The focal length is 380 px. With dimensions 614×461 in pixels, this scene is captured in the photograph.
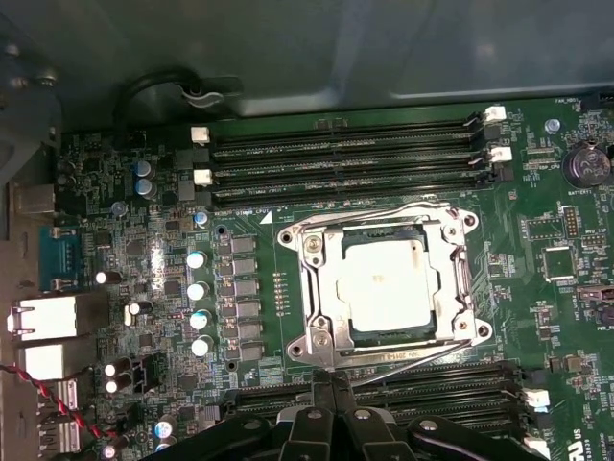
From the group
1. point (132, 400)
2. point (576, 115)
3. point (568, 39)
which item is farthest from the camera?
point (576, 115)

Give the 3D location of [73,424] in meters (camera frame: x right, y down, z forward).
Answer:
(-0.104, 0.084, 0.166)

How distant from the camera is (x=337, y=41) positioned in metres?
0.14

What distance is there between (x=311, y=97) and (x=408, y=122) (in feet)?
0.17

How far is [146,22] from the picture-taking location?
4.81 inches

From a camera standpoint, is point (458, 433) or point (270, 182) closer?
point (458, 433)

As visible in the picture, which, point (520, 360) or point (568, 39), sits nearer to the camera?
point (568, 39)

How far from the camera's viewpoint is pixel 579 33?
0.15 metres

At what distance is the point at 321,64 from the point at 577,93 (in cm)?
14.7

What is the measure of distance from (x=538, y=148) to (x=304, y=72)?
13.2cm

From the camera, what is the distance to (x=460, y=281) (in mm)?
188

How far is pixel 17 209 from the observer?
0.16 meters

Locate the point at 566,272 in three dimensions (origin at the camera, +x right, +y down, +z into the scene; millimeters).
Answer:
(135, 20, 196)

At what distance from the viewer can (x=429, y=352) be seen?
0.19 m

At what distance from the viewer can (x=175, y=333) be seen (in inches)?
7.30

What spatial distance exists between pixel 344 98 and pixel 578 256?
147mm

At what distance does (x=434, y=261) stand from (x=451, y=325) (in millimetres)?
32

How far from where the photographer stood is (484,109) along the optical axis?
199 mm

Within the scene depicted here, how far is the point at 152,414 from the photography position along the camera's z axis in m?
0.18

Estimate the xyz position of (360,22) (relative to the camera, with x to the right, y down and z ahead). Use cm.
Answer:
(1.9, -7.4, 13.2)

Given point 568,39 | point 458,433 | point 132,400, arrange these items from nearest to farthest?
point 458,433, point 568,39, point 132,400

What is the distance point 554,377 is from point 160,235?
0.21 meters

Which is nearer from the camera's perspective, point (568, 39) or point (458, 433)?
point (458, 433)
